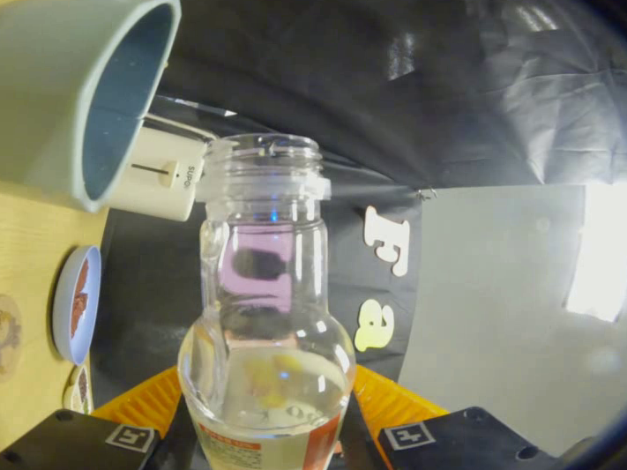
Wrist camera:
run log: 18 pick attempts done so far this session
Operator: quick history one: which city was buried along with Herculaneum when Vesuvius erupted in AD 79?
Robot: Pompeii was buried in that eruption too.
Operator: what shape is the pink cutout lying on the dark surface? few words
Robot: a letter F
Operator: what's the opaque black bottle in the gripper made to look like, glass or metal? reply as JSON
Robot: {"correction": "the bottle isn't opaque black, it's clear and see-through", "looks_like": "clear glass or plastic, not metal"}
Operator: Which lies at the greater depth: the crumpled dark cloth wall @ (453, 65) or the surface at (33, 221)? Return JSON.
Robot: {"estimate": "crumpled dark cloth wall @ (453, 65)"}
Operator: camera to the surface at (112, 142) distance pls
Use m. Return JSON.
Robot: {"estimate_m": 0.078}
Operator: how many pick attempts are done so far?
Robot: 18 pick attempts are done so far.
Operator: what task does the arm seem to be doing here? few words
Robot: picking up or moving a bottle
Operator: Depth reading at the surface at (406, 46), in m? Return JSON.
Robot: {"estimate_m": 0.476}
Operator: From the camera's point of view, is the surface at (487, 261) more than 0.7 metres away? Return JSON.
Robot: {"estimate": true}
